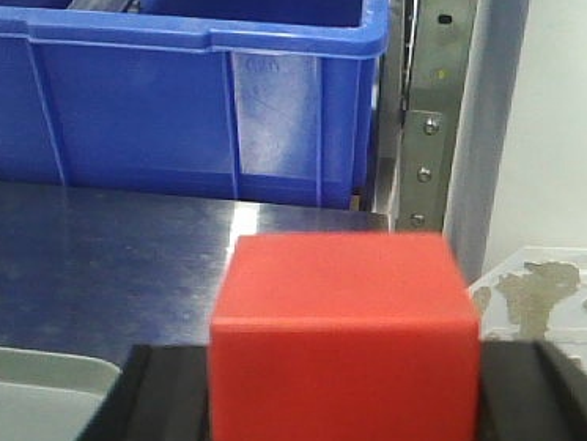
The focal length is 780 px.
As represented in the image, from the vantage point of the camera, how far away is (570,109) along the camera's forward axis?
0.749m

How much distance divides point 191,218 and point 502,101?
1.226 ft

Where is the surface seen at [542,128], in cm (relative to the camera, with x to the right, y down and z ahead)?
(24.8, -9.2, 76.4)

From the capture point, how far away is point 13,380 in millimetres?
420

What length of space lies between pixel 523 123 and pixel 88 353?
0.497 metres

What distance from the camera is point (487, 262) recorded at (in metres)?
0.842

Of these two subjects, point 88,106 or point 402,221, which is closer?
point 88,106

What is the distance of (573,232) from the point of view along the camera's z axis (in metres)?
0.814

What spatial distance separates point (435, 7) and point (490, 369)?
0.565 meters

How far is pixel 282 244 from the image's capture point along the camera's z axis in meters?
0.123

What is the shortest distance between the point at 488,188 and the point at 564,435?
752mm

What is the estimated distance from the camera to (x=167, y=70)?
0.538 meters

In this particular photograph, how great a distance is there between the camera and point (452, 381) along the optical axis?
0.101 metres

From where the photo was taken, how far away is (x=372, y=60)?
21.17 inches

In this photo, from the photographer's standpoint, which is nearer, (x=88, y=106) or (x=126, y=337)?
(x=126, y=337)

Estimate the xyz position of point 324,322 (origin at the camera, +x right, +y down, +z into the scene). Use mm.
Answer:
(4, 12, 96)

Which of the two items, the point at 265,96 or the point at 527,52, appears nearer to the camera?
the point at 265,96

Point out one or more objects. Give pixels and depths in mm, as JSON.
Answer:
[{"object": "red block", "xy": [345, 391], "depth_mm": 101}]
